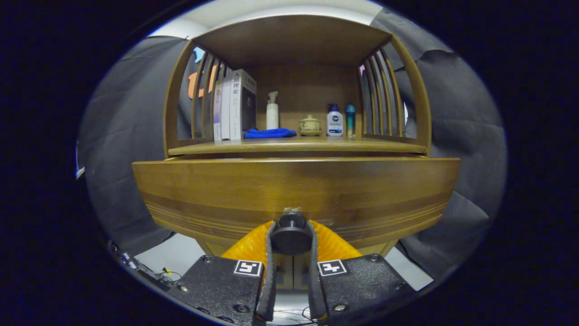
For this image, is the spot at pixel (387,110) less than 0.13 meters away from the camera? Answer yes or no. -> no
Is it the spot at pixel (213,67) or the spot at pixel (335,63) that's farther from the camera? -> spot at pixel (335,63)
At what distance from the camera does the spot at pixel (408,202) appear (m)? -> 0.135
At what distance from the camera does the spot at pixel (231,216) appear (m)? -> 0.144
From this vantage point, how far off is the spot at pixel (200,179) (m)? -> 0.136
